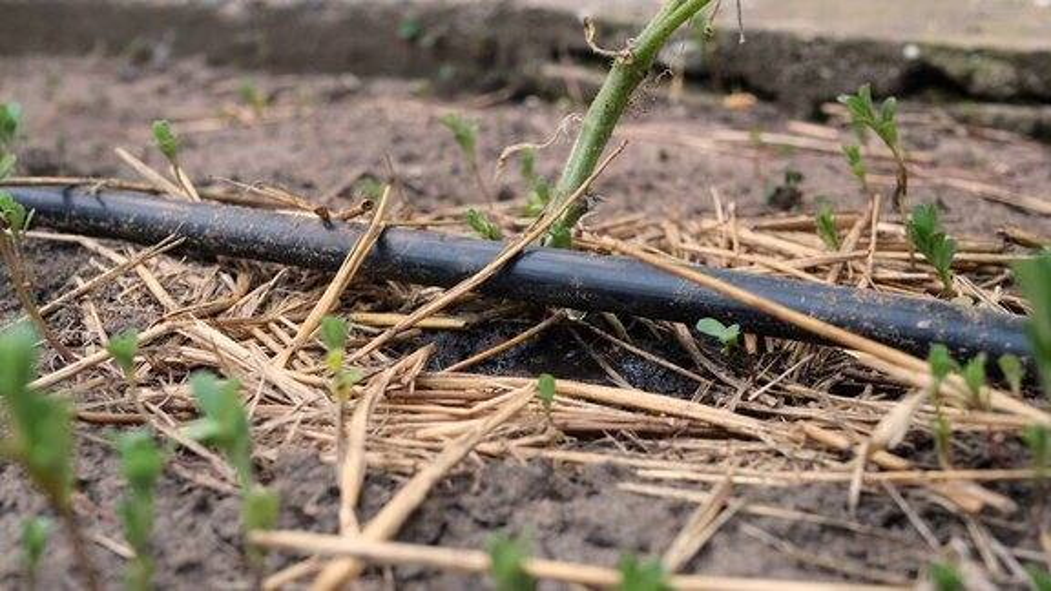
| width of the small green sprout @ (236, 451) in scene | 14 millimetres |
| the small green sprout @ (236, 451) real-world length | 50 millimetres |
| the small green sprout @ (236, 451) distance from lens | 409 millimetres |
